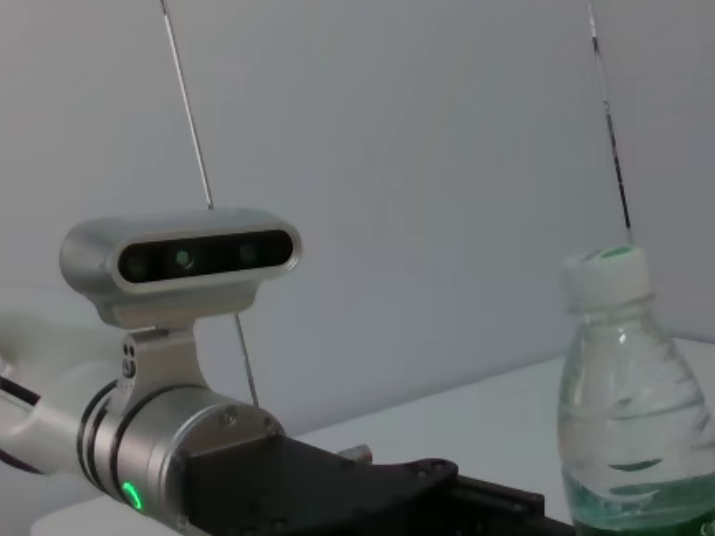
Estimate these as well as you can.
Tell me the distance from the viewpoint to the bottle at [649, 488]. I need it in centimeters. About 35.6 centimeters.
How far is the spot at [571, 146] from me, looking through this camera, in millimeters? 984 millimeters, roughly.
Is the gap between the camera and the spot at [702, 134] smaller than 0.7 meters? No
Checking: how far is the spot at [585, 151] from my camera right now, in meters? Approximately 0.988 meters.
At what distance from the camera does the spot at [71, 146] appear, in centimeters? Roughly 86.3 centimeters.
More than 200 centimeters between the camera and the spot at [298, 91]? No
